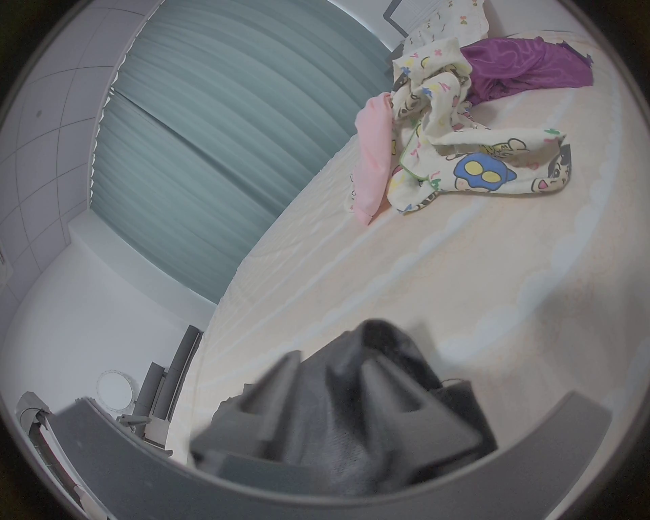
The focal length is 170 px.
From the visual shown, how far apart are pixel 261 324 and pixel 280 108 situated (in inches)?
56.67

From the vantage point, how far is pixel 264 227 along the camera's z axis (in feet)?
5.26

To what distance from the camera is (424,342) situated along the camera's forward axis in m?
0.09

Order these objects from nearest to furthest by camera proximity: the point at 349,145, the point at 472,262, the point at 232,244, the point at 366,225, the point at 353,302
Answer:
1. the point at 472,262
2. the point at 353,302
3. the point at 366,225
4. the point at 349,145
5. the point at 232,244

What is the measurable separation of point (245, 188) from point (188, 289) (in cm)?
172.6

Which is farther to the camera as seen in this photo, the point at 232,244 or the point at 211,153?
the point at 232,244

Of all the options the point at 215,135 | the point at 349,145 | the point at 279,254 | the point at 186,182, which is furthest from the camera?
the point at 186,182

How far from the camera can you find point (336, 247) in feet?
0.81

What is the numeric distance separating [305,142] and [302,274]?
1.29m

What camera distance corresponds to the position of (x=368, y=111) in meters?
0.16

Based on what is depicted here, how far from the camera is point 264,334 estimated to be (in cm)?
26.6

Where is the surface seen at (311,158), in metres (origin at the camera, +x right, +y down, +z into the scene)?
(-0.098, -0.801, 1.255)

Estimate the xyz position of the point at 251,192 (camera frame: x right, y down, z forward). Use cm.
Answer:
(-63.2, -59.0, 139.8)

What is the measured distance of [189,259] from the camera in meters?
1.79

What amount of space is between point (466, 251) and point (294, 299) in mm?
220

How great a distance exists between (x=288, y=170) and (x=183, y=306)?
7.020 feet

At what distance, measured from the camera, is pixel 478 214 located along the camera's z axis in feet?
0.34

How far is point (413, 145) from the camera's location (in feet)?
0.48

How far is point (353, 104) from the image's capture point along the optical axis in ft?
3.32

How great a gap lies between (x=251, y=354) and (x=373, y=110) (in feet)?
1.27

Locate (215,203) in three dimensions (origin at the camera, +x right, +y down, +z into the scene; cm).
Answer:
(-101.9, -52.9, 143.5)

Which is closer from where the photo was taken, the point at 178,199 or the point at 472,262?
the point at 472,262
